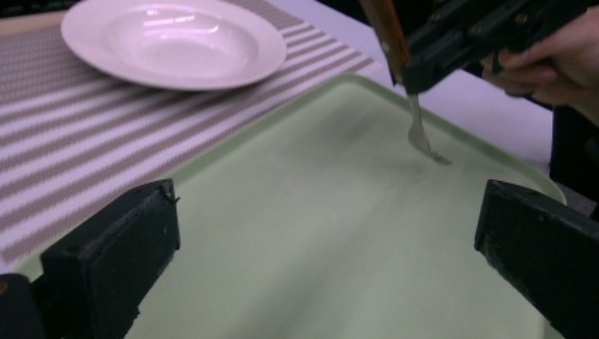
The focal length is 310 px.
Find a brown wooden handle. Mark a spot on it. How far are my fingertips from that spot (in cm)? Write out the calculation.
Where the fingertips would meet: at (325, 190), depth ≈ 11.4 cm
Brown wooden handle: at (392, 47), depth ≈ 18.4 cm
Ahead = object depth - fingertip depth = 18.4 - 11.4 = 7.0 cm
Right of the fingertips ≈ 4.6 cm
Down from the fingertips ≈ -8.1 cm
Straight-line distance = √(ahead² + right² + down²) = √(7.0² + 4.6² + (-8.1)²) = 11.7 cm
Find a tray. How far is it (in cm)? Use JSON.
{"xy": [327, 253], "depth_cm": 21.1}
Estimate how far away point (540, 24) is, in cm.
17.9
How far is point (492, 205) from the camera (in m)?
0.082
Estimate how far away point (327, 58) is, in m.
0.421
